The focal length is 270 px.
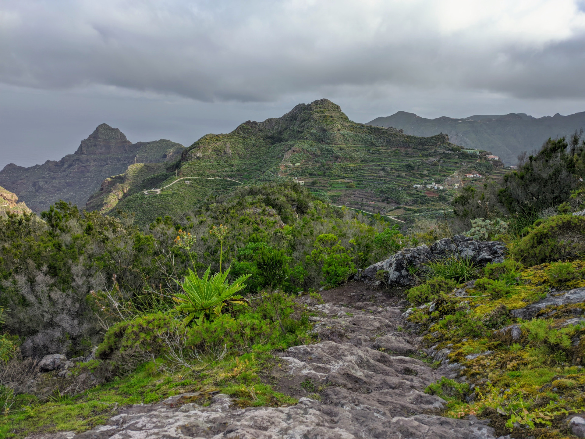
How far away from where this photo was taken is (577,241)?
404cm

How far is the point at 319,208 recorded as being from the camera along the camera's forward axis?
21.3m

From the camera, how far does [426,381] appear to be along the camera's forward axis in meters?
2.87

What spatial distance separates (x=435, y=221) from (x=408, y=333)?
12.3m

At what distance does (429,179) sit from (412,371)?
2745 inches

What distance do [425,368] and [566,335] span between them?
139 centimetres

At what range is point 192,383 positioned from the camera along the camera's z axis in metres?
2.93

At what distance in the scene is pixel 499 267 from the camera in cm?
448

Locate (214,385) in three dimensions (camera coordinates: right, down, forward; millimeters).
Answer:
(-791, 1689, 2775)

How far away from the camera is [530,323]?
263 centimetres

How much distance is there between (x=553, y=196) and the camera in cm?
783

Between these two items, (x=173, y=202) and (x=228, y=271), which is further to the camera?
(x=173, y=202)

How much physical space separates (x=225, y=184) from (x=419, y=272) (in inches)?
2721

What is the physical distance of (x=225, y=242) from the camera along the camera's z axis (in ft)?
31.4

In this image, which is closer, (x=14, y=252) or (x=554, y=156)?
(x=14, y=252)

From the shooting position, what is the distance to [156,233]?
10.8m

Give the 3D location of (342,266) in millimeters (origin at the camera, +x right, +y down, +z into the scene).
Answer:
(1355, 1289, 7402)

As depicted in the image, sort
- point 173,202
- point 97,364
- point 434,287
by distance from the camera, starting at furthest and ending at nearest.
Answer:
point 173,202
point 434,287
point 97,364

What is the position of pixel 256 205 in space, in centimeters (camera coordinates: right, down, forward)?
(-254, -95, 1897)

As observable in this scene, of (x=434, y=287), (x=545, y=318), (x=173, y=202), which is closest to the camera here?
(x=545, y=318)

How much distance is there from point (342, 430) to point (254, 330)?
2132mm

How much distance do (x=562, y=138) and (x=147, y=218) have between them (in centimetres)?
5473

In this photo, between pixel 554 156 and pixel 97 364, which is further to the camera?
pixel 554 156
